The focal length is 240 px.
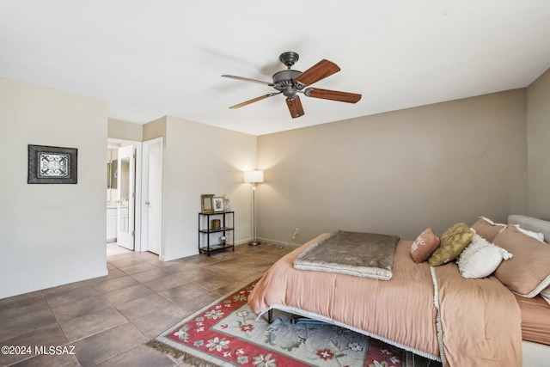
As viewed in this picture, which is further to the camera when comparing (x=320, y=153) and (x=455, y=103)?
(x=320, y=153)

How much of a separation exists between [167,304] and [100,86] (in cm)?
275

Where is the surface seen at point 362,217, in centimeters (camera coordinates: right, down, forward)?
(154, 59, 428)

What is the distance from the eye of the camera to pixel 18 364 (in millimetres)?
1782

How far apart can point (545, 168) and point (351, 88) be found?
228cm

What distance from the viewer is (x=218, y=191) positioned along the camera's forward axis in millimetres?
5047

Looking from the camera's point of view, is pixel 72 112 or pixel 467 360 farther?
pixel 72 112

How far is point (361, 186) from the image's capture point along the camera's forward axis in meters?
4.29

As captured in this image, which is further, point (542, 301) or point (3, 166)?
point (3, 166)

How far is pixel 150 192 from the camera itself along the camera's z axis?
4.73 m

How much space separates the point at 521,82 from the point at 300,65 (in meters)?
2.73

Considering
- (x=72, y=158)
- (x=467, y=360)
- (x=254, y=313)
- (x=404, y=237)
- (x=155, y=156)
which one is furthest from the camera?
(x=155, y=156)

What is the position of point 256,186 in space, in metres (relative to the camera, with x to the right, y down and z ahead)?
(-0.44, 0.08, 5.83)

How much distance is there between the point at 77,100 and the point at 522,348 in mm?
5013

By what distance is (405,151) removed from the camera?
12.7ft

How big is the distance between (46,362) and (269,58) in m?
3.07

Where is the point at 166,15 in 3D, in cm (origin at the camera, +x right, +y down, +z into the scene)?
(-80, -123, 178)

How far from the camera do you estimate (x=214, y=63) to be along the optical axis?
8.02ft

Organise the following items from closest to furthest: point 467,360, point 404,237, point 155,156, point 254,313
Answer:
point 467,360
point 254,313
point 404,237
point 155,156

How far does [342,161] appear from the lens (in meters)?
4.51

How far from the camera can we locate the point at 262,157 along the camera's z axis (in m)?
5.77

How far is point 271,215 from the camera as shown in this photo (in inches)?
217

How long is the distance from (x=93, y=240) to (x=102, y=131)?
155 centimetres
